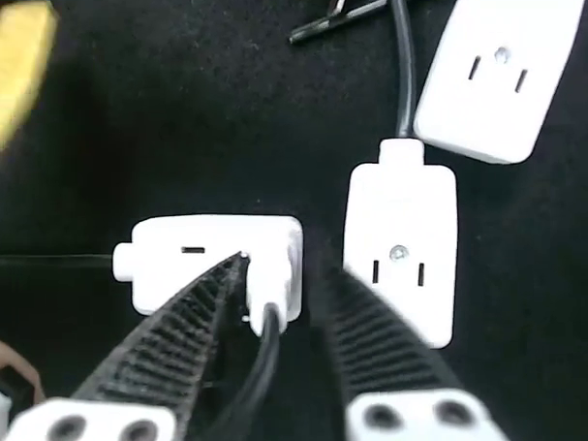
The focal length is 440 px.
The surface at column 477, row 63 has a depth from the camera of 11.4 centimeters.
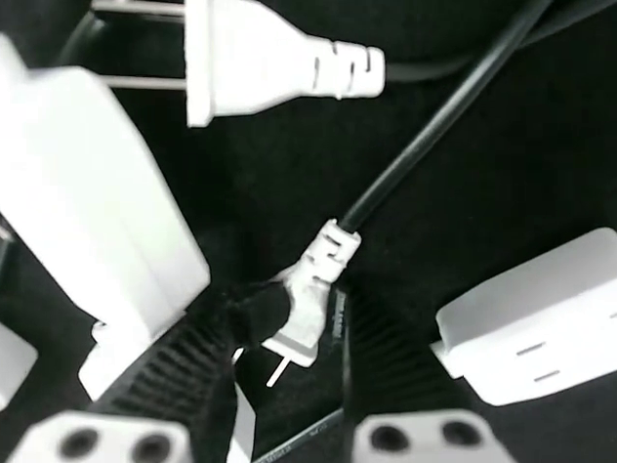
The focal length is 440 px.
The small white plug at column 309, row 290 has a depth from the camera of 11.5 centimeters.
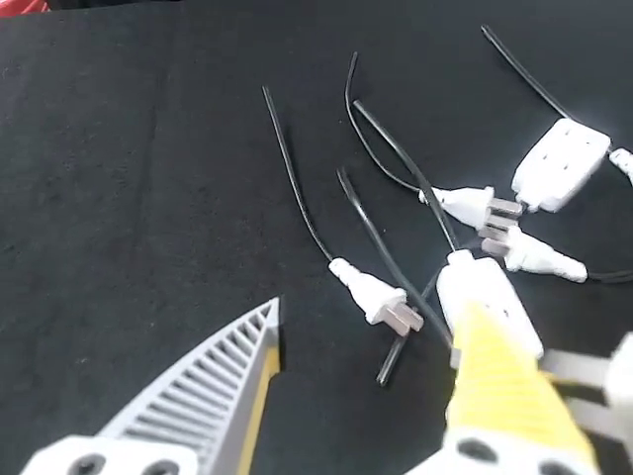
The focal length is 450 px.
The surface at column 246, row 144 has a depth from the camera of 31.1 centimeters.
